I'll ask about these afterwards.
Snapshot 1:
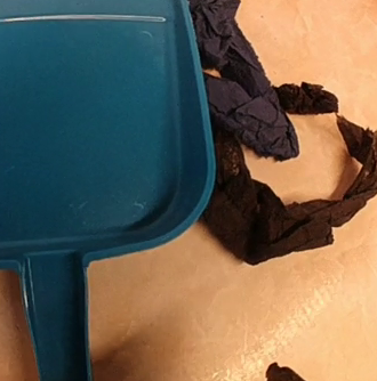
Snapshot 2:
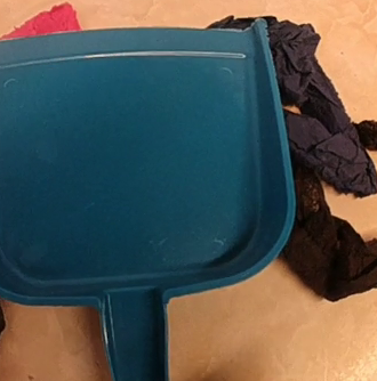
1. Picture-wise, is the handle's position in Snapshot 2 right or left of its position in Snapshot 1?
right
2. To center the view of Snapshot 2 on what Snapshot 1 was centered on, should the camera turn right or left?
right
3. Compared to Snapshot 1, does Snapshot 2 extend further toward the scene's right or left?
left
